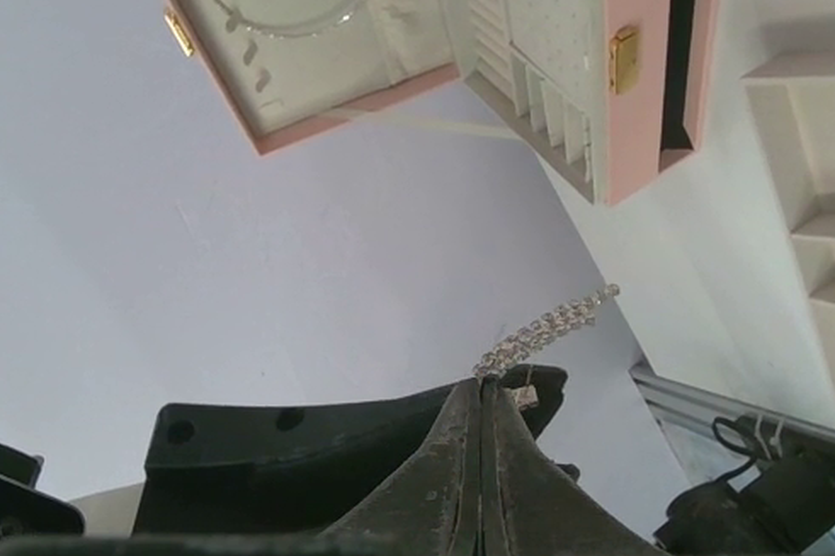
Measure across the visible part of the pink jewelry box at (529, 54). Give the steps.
Actual size ≈ 32.5 cm
Edge pixels: (198, 54), (711, 54)
Size in pixels = 711 − 198 = 513 px
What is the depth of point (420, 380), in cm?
79.4
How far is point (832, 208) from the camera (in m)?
0.397
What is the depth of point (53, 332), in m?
0.693
